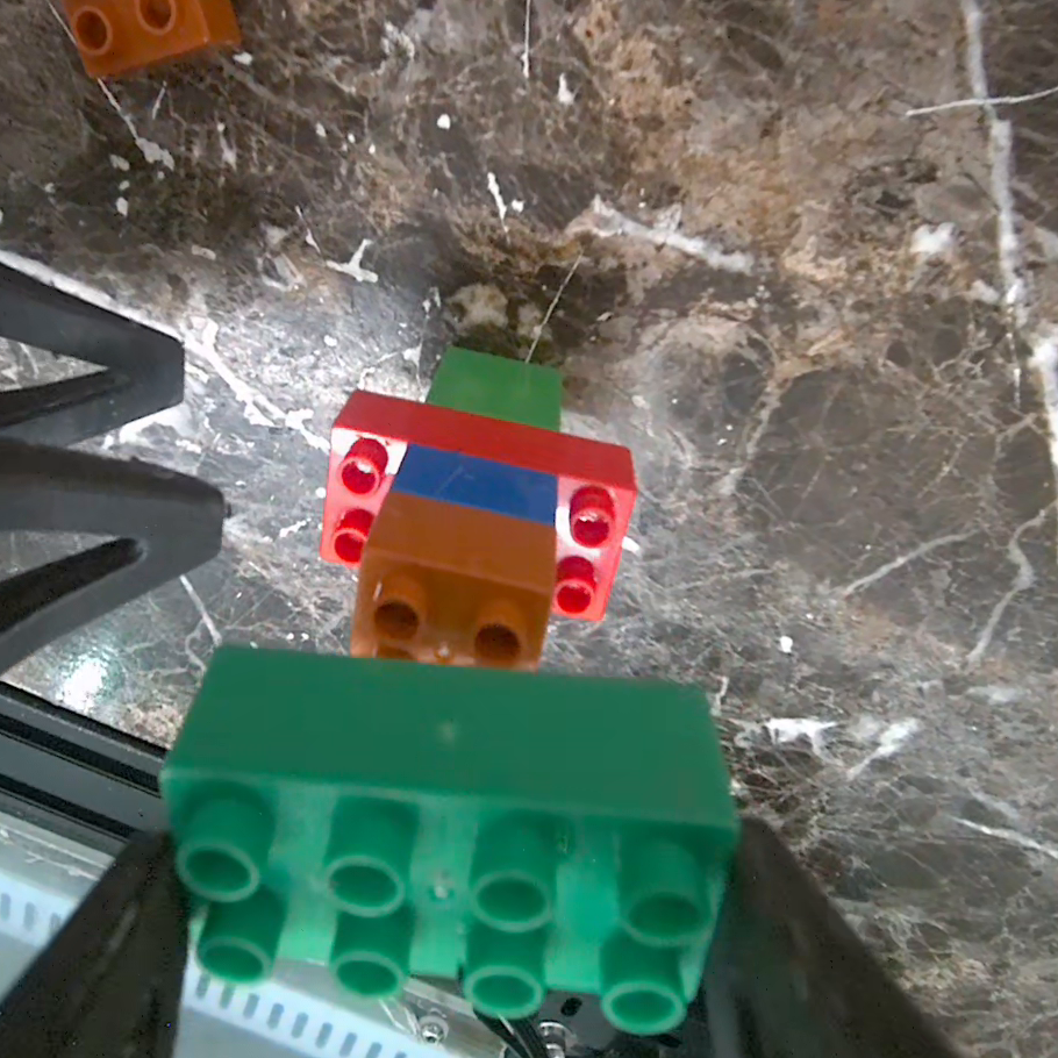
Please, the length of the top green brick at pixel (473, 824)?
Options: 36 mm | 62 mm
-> 62 mm
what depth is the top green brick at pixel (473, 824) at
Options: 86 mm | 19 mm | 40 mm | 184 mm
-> 86 mm
